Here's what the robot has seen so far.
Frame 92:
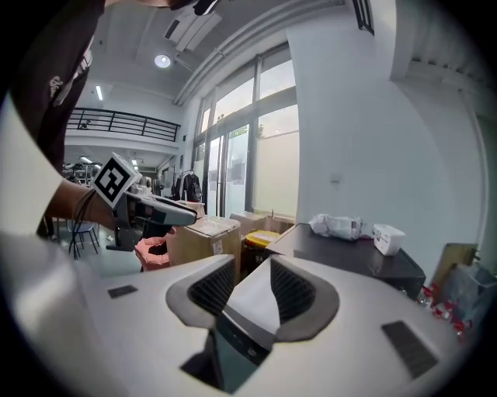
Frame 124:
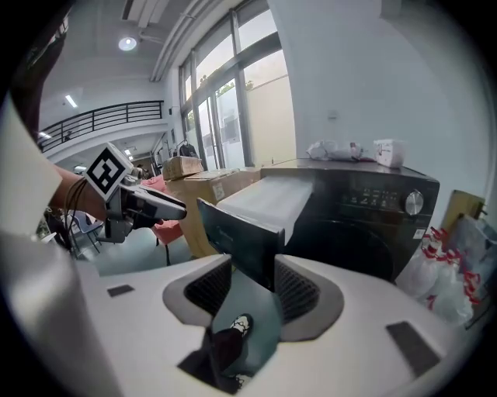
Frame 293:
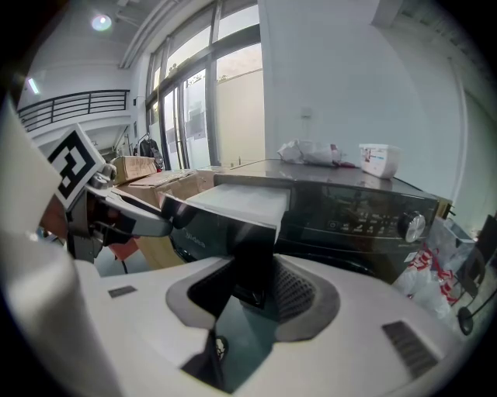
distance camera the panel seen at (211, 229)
about 11.3cm

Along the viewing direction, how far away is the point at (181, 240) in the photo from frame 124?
about 123.3cm

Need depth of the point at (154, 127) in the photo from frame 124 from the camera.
about 314.8cm

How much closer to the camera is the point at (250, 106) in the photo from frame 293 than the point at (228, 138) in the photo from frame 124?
88.4cm

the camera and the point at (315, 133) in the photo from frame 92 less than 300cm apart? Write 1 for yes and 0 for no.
1

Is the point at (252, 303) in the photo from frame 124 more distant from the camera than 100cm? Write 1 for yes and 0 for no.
0

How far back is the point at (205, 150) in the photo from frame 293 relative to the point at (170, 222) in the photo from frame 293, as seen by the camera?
about 167.2cm

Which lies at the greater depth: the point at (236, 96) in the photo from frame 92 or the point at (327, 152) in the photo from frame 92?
the point at (236, 96) in the photo from frame 92

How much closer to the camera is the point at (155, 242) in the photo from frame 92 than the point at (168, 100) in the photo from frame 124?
177.8cm

